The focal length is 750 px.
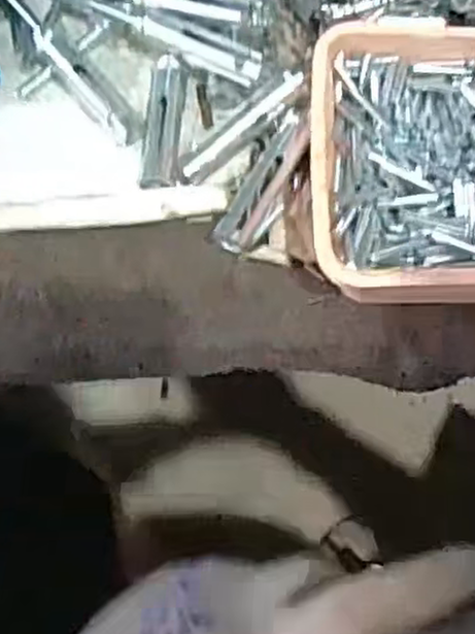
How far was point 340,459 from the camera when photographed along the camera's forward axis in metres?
0.91

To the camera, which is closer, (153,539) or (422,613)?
(422,613)

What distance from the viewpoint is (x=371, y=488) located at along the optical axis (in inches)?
35.49

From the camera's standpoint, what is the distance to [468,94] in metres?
0.36

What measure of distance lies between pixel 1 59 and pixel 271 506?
24.80 inches

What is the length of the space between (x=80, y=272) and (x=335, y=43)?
16.4 cm

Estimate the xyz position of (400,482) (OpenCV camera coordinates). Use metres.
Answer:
(0.193, 0.190, 0.896)

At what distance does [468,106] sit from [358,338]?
128 mm

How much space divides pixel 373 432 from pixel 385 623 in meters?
0.69

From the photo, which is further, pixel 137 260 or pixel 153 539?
pixel 153 539

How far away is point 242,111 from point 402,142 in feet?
0.27

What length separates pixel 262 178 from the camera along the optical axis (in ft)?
1.18

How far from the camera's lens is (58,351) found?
1.177ft

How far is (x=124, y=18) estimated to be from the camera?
39.3 centimetres

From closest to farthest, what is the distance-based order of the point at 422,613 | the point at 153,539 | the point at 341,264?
the point at 422,613 < the point at 341,264 < the point at 153,539

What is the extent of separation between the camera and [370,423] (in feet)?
2.98

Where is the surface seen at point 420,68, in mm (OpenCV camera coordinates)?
(92, -124, 357)

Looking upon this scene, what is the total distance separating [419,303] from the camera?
0.34 m

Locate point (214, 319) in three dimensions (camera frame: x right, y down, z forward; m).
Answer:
(-0.010, 0.000, 0.356)

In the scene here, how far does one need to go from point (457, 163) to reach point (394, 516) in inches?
24.77

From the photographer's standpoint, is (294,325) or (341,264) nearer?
(341,264)

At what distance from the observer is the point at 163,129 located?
1.226 feet

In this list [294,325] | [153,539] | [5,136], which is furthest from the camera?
[153,539]
